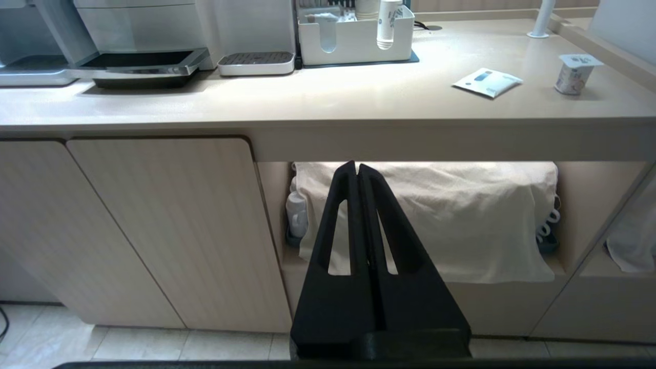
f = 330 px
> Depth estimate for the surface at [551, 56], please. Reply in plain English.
From the look of it, the surface at [551, 56] is 82.9 centimeters from the camera.
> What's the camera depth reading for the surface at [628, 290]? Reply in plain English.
In camera coordinates, the surface at [628, 290] has a depth of 93.4 centimeters.
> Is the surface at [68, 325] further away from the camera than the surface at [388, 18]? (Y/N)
Y
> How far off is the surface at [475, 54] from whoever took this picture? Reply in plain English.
The surface at [475, 54] lies at roughly 86.2 centimeters from the camera.
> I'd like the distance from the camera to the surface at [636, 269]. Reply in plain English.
The camera is separated from the surface at [636, 269] by 91.2 centimeters.
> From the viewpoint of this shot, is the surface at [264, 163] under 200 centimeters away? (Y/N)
Y
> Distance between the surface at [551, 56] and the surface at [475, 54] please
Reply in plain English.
The distance separating the surface at [551, 56] and the surface at [475, 54] is roughly 18.1 centimeters.
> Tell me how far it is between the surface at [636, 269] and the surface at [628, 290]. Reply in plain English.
The segment joining the surface at [636, 269] and the surface at [628, 290] has a length of 6.9 centimeters.
